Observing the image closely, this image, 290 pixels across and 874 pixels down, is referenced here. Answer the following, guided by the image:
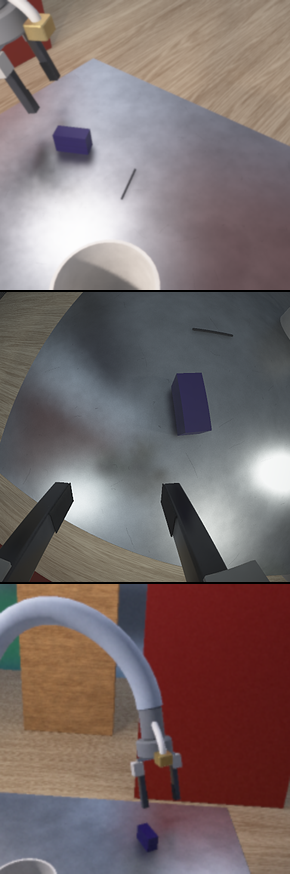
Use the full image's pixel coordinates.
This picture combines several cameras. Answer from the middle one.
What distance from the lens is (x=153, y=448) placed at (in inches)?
6.21

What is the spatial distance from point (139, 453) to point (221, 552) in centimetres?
15.8

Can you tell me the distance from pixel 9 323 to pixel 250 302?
1.692 meters

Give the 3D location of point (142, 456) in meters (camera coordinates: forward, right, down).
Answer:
(0.157, -0.003, 0.018)

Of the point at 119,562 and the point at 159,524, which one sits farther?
the point at 119,562

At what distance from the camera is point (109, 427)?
15.9 centimetres

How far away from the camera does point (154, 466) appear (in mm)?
156

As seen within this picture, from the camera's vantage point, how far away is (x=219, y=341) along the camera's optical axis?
0.547 ft

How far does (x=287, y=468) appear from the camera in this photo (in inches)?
6.16

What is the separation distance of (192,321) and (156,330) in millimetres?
52

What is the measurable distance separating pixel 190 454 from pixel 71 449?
0.119m

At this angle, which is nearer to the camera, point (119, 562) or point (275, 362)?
point (275, 362)

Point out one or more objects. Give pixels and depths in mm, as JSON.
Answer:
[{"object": "block", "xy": [190, 404], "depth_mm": 129}]

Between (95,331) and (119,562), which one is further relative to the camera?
(119,562)

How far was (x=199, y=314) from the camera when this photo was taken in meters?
0.170

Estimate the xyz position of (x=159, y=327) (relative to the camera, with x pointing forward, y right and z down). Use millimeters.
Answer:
(167, 21, -131)

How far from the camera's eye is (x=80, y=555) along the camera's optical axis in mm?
722

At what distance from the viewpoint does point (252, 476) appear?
0.156 metres
